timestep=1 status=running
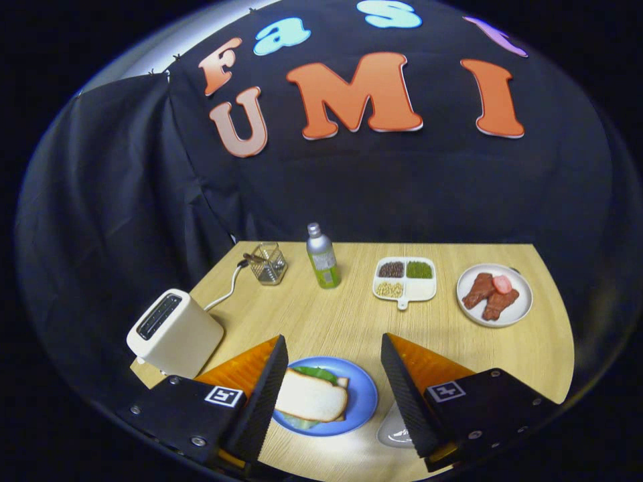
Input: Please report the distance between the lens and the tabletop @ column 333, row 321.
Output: about 19 inches
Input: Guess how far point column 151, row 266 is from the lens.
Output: about 32 inches
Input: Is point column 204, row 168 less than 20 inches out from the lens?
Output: no
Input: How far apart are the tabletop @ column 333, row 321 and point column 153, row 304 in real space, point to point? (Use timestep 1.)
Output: about 17 inches
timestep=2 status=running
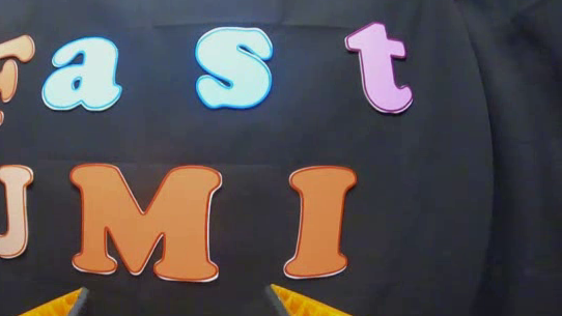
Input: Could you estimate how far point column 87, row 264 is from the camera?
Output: about 27 inches
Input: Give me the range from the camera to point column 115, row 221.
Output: about 28 inches
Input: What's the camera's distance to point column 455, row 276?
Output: about 32 inches
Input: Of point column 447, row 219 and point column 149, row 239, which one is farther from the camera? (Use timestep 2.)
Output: point column 447, row 219
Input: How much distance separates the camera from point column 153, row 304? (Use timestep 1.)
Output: about 15 inches
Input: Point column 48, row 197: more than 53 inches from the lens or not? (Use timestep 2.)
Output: no
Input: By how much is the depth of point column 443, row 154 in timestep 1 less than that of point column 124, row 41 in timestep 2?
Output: 12 inches
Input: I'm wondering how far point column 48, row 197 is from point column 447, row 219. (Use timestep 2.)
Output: about 41 inches
